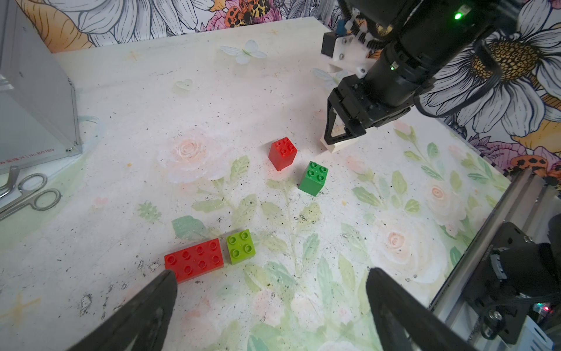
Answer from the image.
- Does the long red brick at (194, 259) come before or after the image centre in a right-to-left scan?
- after
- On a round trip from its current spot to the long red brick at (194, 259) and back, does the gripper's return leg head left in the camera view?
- no
